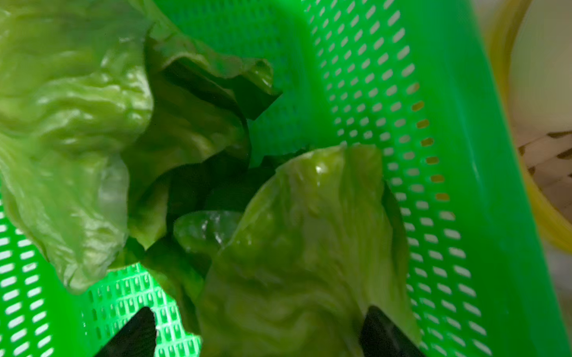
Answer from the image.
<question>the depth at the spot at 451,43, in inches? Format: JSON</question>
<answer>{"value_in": 4.2}</answer>
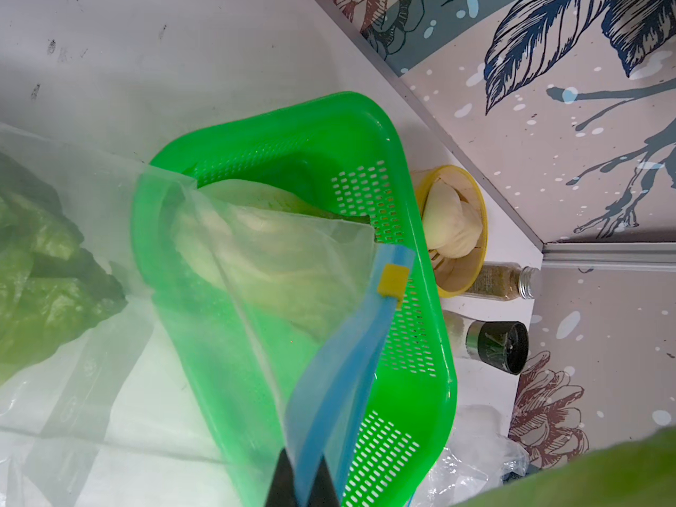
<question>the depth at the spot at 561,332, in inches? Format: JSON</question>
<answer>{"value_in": 32.9}</answer>
